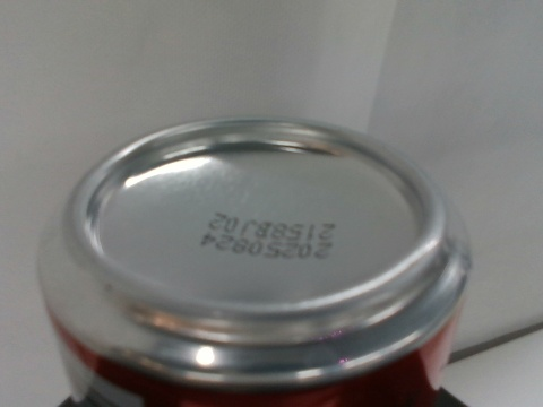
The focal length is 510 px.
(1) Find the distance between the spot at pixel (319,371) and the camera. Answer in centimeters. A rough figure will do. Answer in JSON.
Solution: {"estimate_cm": 17}
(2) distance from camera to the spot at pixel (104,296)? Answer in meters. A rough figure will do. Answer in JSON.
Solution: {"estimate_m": 0.18}
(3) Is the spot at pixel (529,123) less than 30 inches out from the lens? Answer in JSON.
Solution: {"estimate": true}
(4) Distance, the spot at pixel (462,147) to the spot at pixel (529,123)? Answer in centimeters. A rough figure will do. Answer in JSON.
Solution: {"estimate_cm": 5}
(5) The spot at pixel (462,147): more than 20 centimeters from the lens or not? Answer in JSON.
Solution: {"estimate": true}
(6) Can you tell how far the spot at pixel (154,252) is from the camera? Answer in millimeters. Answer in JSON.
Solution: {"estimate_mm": 188}
